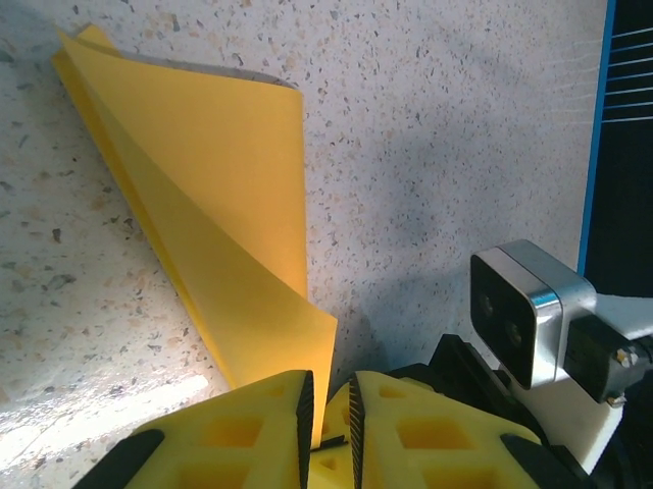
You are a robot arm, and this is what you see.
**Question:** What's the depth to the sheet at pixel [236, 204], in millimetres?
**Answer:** 134 millimetres

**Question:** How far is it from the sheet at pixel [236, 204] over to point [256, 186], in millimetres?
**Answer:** 10 millimetres

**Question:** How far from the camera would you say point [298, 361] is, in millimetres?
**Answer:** 162 millimetres

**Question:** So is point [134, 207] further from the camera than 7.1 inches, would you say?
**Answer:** nope

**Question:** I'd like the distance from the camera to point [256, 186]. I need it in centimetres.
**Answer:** 13.9 centimetres

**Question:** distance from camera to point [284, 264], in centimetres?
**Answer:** 15.2 centimetres

